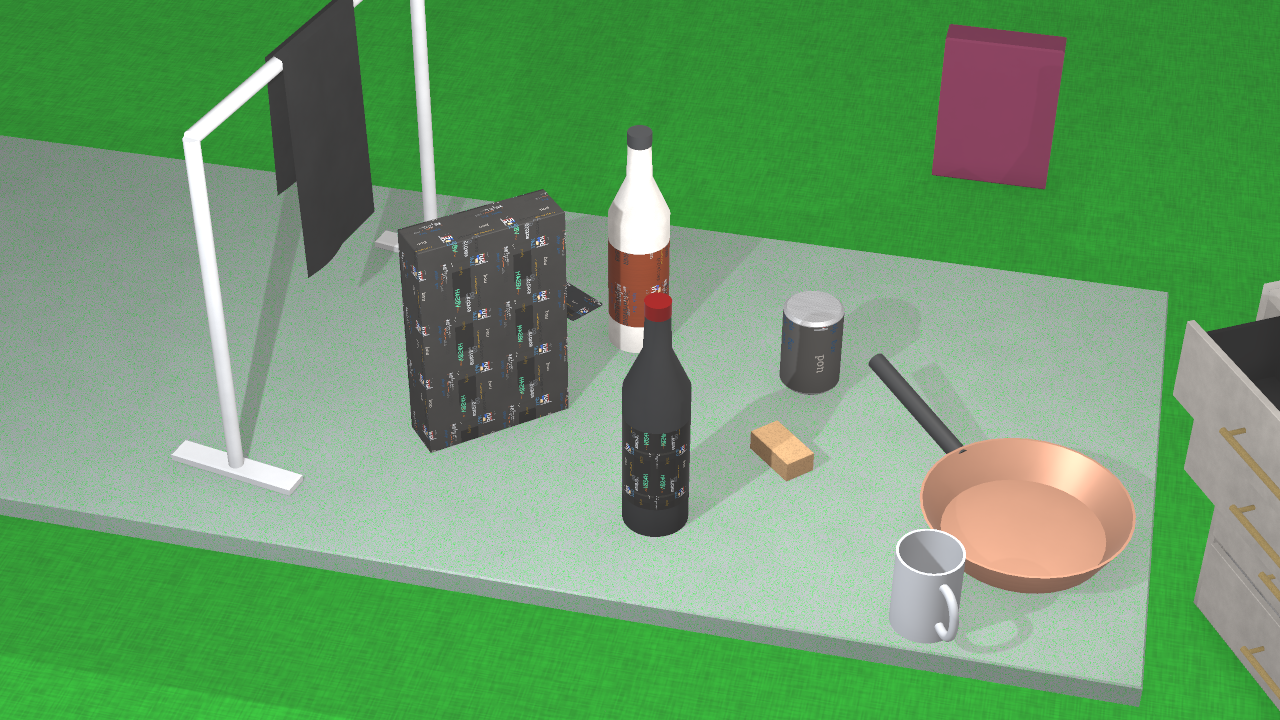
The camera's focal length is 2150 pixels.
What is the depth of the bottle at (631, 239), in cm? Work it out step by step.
Real span: about 7.4 cm
Edges: (608, 239), (669, 239)
Span in pixels = 669 - 608 = 61 px
Distance = focal length * real span / span in pixels = 2150 * 7.4 / 61 = 260.8 cm
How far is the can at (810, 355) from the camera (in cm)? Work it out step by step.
Real span: about 12.6 cm
Edges: (808, 394), (815, 291)
Span in pixels = sqrt((815 - 808)^2 + (394 - 291)^2) = 103 px
Distance = focal length * real span / span in pixels = 2150 * 12.6 / 103 = 263.0 cm
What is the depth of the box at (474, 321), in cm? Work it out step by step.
Real span: about 19.4 cm
Edges: (404, 327), (566, 315)
Span in pixels = sqrt((566 - 404)^2 + (327 - 315)^2) = 162 px
Distance = focal length * real span / span in pixels = 2150 * 19.4 / 162 = 257.5 cm
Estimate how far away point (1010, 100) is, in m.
4.470
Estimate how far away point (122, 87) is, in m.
4.903
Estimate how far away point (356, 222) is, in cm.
260.5
